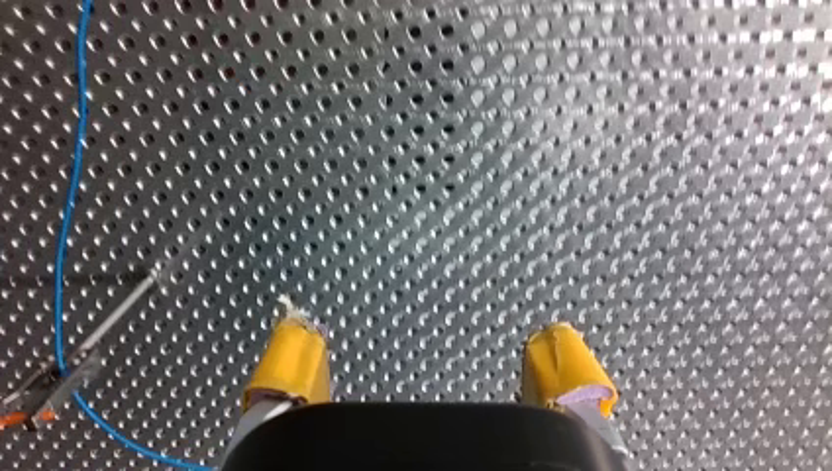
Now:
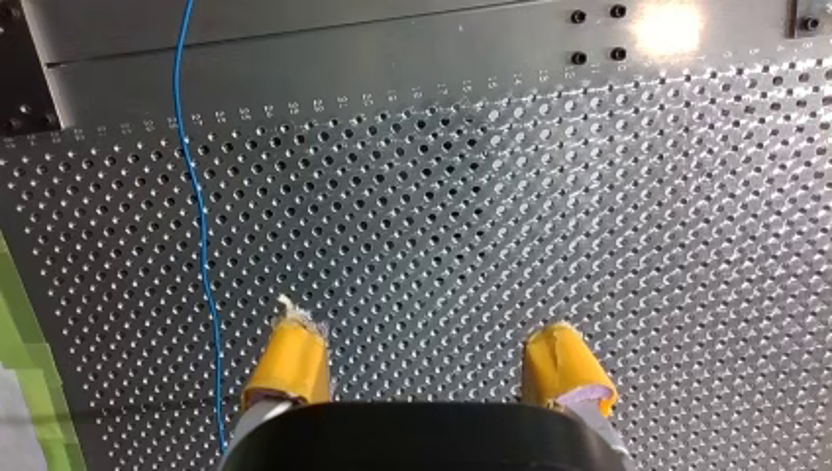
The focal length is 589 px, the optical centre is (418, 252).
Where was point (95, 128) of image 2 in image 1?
out of view
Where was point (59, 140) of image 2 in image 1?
out of view
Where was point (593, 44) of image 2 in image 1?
out of view
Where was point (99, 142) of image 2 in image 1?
out of view
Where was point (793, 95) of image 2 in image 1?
out of view
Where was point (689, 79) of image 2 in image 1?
out of view
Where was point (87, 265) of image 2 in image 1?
out of view
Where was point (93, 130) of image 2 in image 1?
out of view
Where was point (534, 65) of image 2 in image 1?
out of view
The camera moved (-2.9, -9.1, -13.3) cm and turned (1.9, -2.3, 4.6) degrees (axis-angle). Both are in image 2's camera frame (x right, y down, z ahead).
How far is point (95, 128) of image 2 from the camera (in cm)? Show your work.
Match in image 1: out of view, so can't triangulate
Depth ≈ 48.4 cm
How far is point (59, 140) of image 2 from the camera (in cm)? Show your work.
Match in image 1: out of view, so can't triangulate
Depth ≈ 48.8 cm
